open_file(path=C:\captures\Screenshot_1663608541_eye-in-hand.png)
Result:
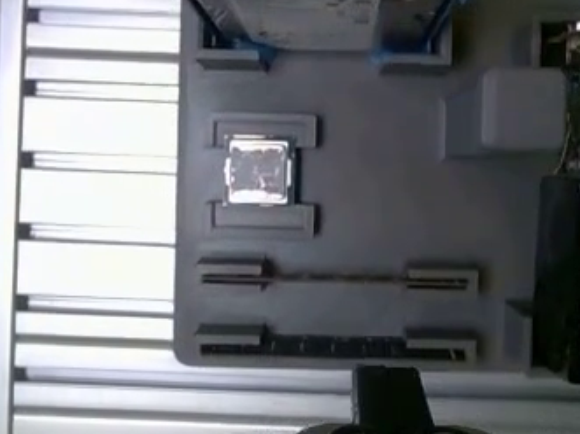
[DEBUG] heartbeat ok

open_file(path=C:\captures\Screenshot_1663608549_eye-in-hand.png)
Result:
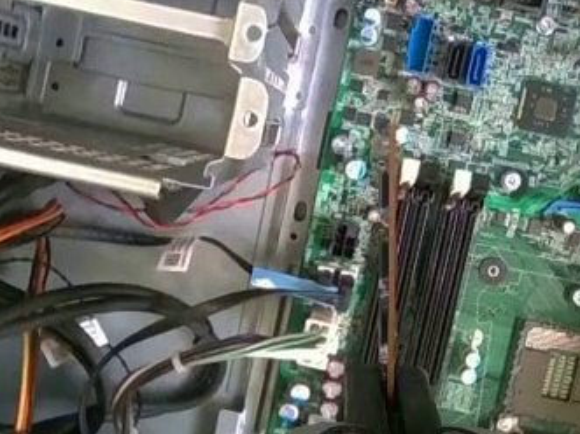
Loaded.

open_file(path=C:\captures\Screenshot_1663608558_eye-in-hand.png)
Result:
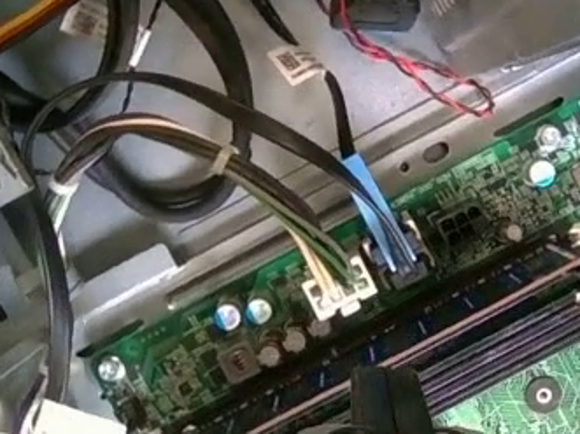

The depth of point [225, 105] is 18.2 centimeters.
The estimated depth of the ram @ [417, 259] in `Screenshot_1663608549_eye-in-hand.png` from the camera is 28.7 centimeters.
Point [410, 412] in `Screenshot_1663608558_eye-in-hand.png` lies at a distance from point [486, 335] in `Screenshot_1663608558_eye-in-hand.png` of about 9.5 centimeters.
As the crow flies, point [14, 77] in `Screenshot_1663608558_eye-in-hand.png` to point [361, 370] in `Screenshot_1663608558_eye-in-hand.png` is 15.2 centimeters.
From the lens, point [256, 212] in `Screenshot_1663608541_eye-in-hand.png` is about 36.6 centimeters away.
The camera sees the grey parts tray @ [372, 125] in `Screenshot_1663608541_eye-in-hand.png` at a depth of 36.6 centimeters.
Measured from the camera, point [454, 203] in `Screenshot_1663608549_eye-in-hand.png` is 28.2 centimeters away.
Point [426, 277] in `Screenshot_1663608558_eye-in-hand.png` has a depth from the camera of 21.9 centimeters.
